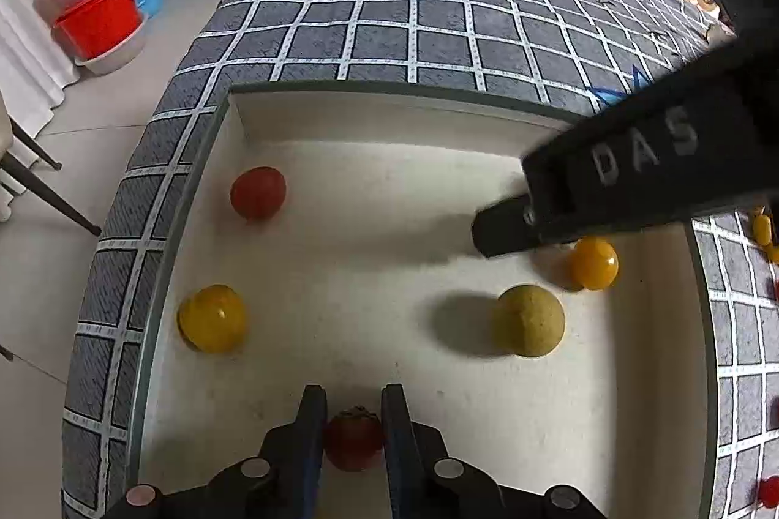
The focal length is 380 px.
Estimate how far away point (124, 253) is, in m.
0.157
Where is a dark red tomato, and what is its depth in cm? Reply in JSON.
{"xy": [353, 441], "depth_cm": 11.4}
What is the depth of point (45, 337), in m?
0.732
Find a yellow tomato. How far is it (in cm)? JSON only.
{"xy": [212, 317], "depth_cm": 12.3}
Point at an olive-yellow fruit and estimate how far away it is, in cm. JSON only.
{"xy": [528, 321], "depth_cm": 11.5}
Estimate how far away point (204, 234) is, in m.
0.143
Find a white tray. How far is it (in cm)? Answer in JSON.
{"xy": [326, 125], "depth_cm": 16.1}
